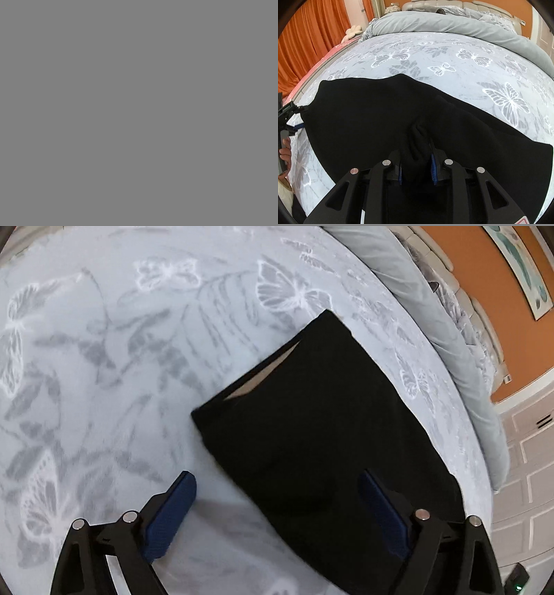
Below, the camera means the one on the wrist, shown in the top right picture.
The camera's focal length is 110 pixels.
Comparing the black pants at pixel [364, 112] with the spot at [345, 46], the nearer to the camera is the black pants at pixel [364, 112].
In this image, the depth of the wide bed at pixel [450, 56] is roughly 11 inches.
The wide bed at pixel [450, 56] lies at a distance from the black pants at pixel [364, 112] of about 11 inches.
The distance from the spot at [499, 89] to the spot at [335, 56] is 70 inches.
The spot at [337, 97] lies at roughly 8 inches from the camera.
